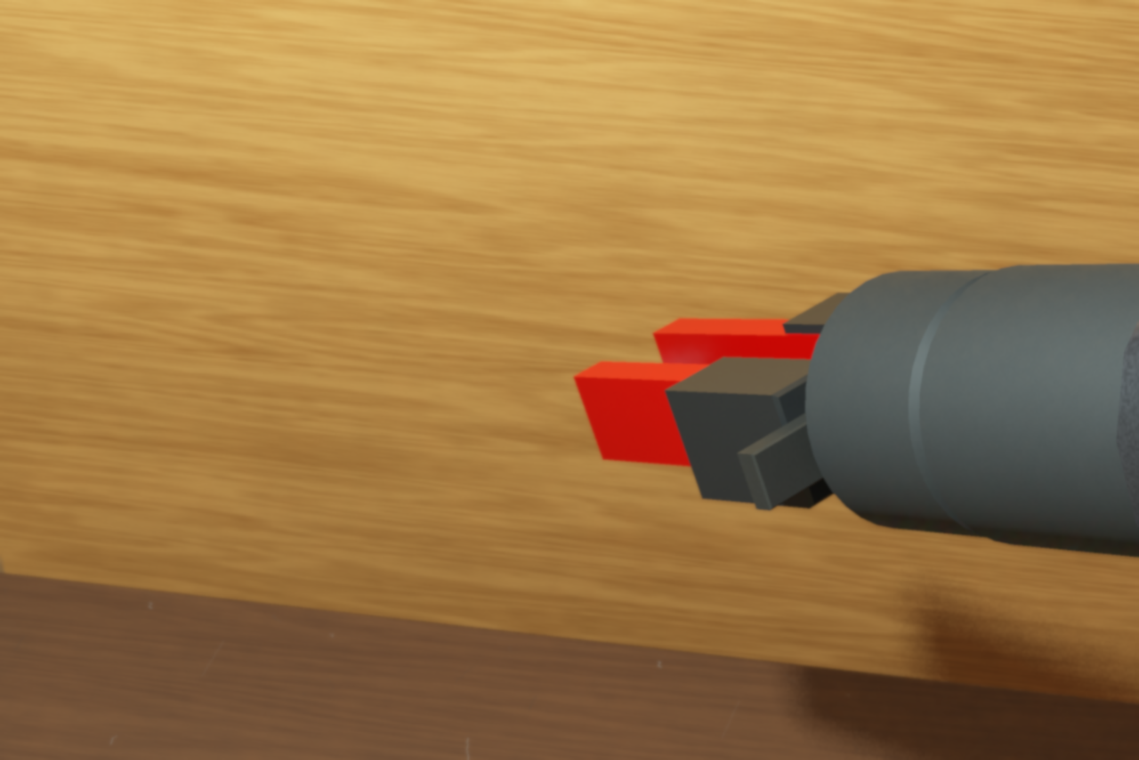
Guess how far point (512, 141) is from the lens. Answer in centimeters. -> approximately 90.4 centimetres
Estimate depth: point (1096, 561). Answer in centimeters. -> approximately 101.2 centimetres
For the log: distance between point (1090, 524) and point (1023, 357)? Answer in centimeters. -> approximately 3.8 centimetres
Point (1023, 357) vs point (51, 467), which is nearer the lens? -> point (1023, 357)
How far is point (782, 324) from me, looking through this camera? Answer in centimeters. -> approximately 72.3 centimetres
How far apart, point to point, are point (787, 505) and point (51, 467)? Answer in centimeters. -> approximately 44.3 centimetres
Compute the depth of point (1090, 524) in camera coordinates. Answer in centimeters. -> approximately 60.4 centimetres
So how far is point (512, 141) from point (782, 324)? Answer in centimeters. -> approximately 20.3 centimetres
